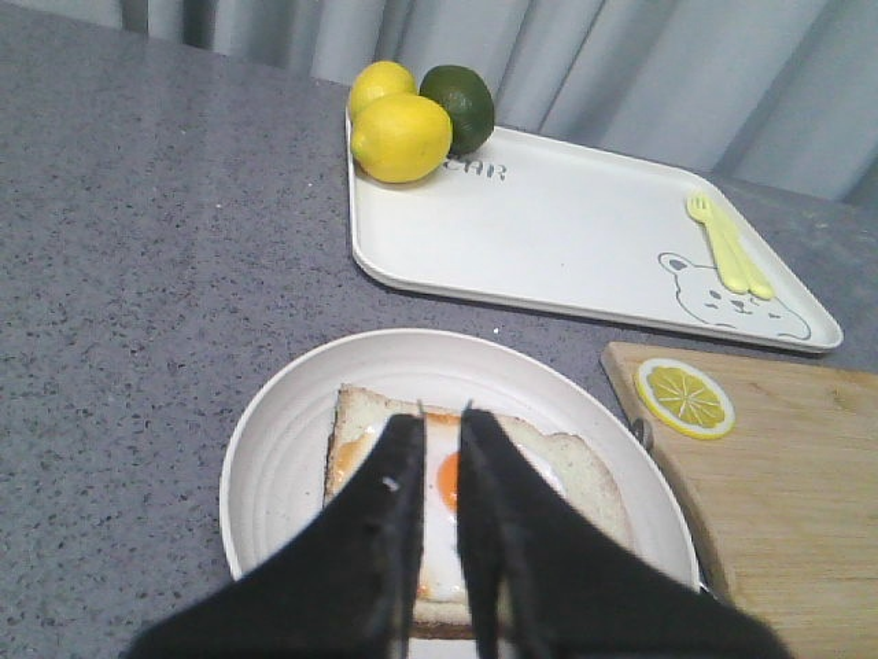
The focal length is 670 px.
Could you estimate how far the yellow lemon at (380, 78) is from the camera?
~0.526 meters.

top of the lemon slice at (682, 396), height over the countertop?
~0.020 meters.

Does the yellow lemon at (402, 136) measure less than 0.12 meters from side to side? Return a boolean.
True

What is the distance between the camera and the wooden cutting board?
~0.336 meters.

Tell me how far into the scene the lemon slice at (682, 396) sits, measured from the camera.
~0.380 meters.

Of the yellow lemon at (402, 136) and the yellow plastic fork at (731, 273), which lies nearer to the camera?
The yellow lemon.

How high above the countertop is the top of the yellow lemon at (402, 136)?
~0.061 meters.

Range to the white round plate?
~0.280 meters.

